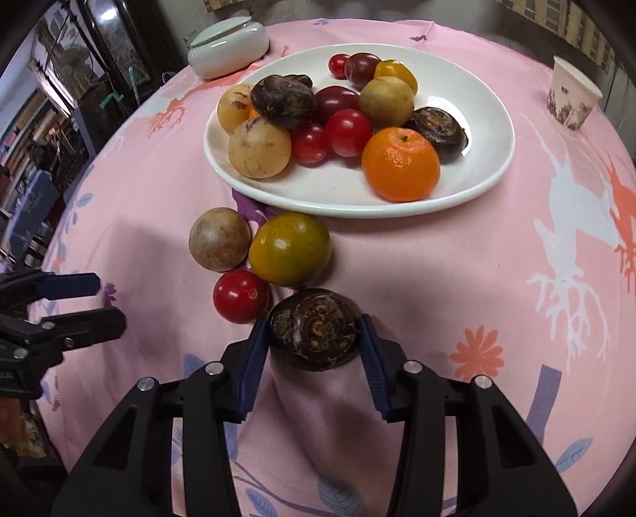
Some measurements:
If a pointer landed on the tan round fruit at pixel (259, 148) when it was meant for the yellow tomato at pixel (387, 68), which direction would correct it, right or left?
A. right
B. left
A.
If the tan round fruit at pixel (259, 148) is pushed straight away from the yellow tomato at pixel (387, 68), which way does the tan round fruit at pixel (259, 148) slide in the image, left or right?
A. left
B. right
A.
